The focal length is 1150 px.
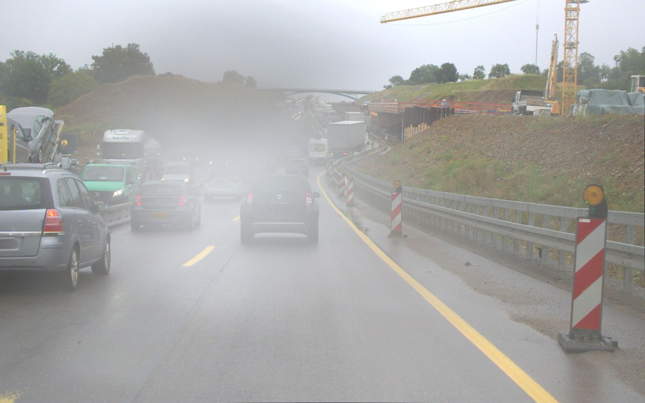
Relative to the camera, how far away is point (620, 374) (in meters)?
10.3

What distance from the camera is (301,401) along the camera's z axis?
8053 millimetres

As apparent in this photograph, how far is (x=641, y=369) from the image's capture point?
10.2 metres

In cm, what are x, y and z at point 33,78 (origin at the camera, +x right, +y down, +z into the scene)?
(-348, -144, 1397)

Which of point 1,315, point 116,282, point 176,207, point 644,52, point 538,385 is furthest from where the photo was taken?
point 176,207

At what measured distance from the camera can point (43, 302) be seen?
14.1 meters

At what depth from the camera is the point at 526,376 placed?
360 inches

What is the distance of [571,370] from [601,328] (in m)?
0.46

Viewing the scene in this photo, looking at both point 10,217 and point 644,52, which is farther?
point 10,217

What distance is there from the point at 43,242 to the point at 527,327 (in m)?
6.36

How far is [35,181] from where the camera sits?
1407 cm

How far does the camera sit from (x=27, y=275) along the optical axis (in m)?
14.0

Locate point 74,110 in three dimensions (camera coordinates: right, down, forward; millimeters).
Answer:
(-3004, -1052, 14079)

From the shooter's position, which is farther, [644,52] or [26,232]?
[26,232]

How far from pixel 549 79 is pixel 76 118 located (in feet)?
20.4

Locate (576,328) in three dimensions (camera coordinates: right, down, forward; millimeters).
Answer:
(2339, 1187, 10494)

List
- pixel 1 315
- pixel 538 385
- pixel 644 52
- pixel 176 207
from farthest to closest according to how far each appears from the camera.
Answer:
pixel 176 207
pixel 1 315
pixel 644 52
pixel 538 385

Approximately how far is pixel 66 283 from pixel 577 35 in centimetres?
712

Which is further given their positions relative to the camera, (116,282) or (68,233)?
(116,282)

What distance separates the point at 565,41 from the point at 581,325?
2567mm

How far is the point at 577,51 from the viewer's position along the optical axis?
10.5 metres

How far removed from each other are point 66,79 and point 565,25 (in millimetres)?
6465

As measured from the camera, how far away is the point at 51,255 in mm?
14045
